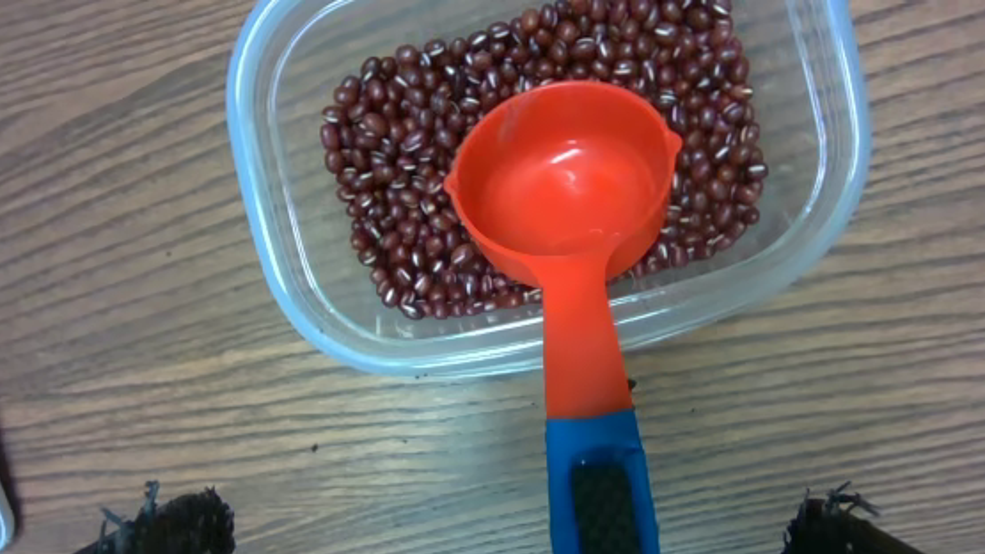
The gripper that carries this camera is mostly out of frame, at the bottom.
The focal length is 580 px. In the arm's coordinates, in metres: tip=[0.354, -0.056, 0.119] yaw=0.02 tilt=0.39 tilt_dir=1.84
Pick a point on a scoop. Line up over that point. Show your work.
Scoop: pixel (559, 180)
Going straight down, the gripper lands at: (530, 457)
Gap right in the picture ≈ 0.005 m
Gap up in the picture ≈ 0.074 m
Picture right, in the arm's axes = (cos(yaw), sin(yaw)) = (cos(0.02), sin(0.02)) = (1.000, 0.020)
Picture up, in the arm's axes = (-sin(yaw), cos(yaw)) = (-0.020, 1.000)
Move = gap right * picture right + gap up * picture up = 0.005 * (1.000, 0.020) + 0.074 * (-0.020, 1.000) = (0.004, 0.074) m
Goal = tip + move = (0.354, -0.056) + (0.004, 0.074) = (0.358, 0.018) m
Length of the move = sqrt(0.004^2 + 0.074^2) = 0.074 m
Lined up already (within 0.02 m)? 0.074 >= 0.02, so no
